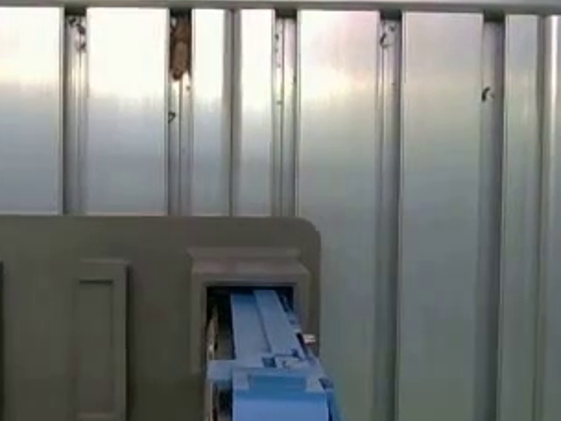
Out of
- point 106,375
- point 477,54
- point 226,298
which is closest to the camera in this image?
point 226,298

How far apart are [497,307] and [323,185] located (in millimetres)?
83

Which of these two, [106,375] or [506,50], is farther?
[506,50]

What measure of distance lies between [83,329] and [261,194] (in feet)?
0.270

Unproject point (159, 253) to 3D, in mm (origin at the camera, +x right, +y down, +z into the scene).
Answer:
(-45, 16, 269)

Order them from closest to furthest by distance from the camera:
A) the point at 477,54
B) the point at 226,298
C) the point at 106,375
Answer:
the point at 226,298
the point at 106,375
the point at 477,54

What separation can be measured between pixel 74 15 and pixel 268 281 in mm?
130

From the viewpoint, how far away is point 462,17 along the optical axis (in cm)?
28.4

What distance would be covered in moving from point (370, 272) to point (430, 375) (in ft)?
0.155

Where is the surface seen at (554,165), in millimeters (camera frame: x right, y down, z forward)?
(106, -18, 291)

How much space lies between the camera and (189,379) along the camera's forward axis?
273 mm

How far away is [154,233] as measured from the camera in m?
0.268

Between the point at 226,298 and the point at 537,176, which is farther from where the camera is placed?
the point at 537,176

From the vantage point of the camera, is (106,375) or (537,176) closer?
(106,375)

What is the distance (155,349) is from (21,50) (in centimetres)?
12.3

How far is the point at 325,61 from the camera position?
0.280 meters

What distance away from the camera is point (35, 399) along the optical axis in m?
0.268

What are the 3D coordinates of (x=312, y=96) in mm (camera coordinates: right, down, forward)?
(12, -43, 280)

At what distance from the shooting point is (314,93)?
0.920ft

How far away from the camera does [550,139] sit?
0.291 meters

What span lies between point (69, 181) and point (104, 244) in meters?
0.029

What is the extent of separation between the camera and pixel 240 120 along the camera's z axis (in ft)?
0.914

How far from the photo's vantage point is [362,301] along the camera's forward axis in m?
0.287
